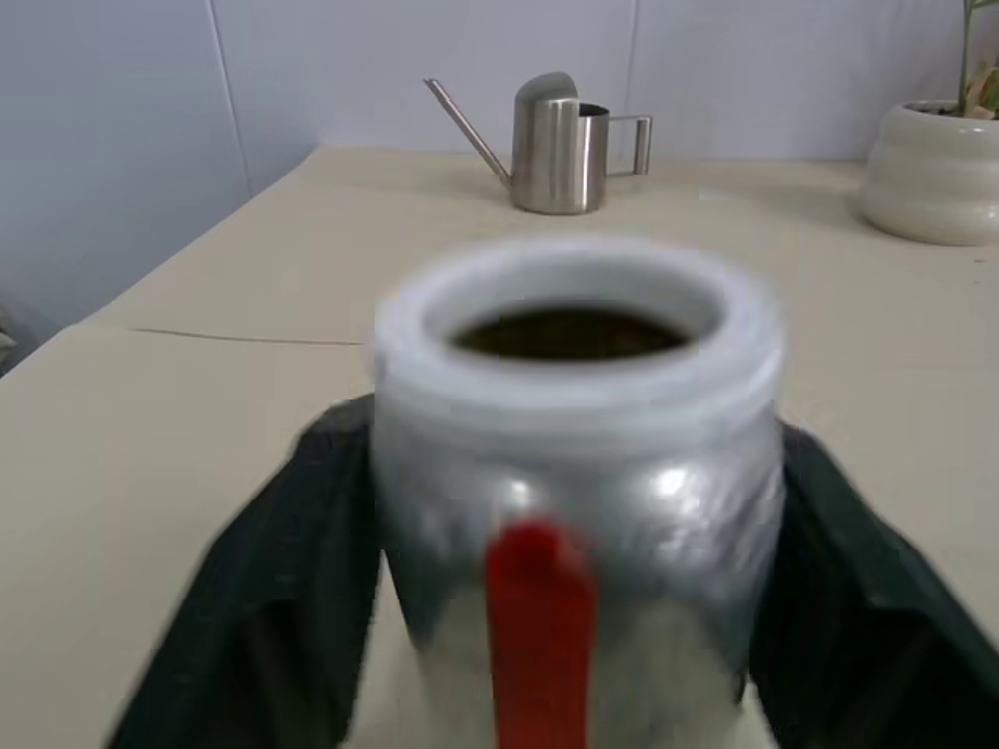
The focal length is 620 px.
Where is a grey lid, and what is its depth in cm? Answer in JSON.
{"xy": [553, 86], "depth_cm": 45.4}
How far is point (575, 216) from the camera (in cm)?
48.2
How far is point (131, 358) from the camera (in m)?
0.29
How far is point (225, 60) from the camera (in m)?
0.65
